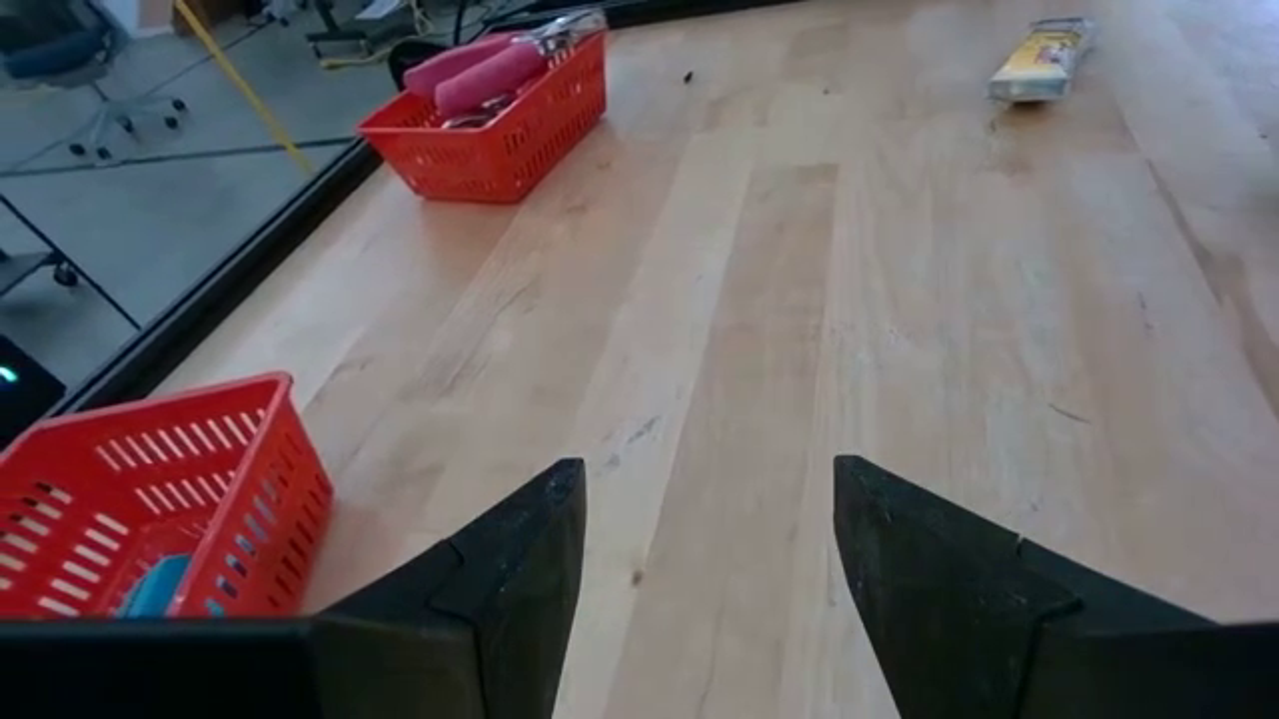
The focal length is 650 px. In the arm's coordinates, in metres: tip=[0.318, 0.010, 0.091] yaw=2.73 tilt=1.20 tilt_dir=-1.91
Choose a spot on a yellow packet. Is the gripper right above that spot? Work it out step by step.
Yellow packet: pixel (1032, 78)
Spot straight below the gripper: (751, 702)
Error right in the picture: about 0.180 m
Error up in the picture: about 0.275 m
Picture right, in the arm's axes = (cos(yaw), sin(yaw)) = (cos(2.73), sin(2.73)) = (-0.916, 0.400)
Picture up, in the arm's axes = (-sin(yaw), cos(yaw)) = (-0.400, -0.916)
Move = error right * picture right + error up * picture up = 0.180 * (-0.916, 0.400) + 0.275 * (-0.400, -0.916) = (-0.275, -0.180) m
New position = tip + move = (0.318, 0.010) + (-0.275, -0.180) = (0.043, -0.170) m
Distance to move = sqrt((-0.275)^2 + (-0.180)^2) = 0.329 m
Lined up (within 0.02 m)? 0.329 >= 0.02, so no
